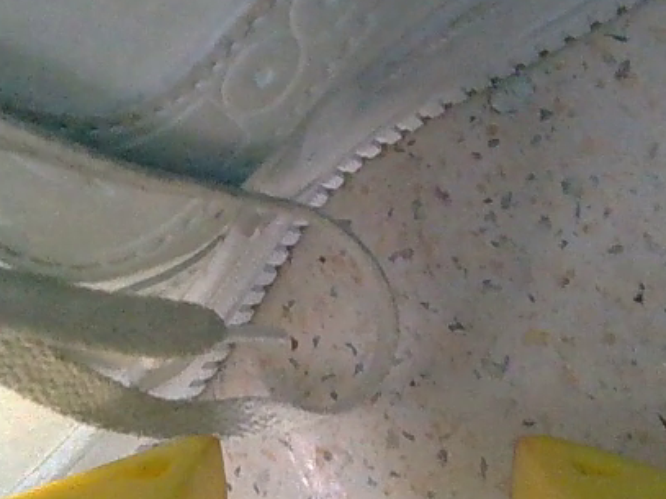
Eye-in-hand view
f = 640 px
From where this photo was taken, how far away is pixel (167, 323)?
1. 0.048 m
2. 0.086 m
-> 2. 0.086 m
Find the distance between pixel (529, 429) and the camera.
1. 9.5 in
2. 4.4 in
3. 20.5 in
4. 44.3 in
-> 2. 4.4 in
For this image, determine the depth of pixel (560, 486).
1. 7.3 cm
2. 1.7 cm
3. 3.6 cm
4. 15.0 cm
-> 1. 7.3 cm
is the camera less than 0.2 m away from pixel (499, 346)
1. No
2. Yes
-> 2. Yes
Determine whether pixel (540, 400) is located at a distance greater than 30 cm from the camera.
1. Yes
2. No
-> 2. No
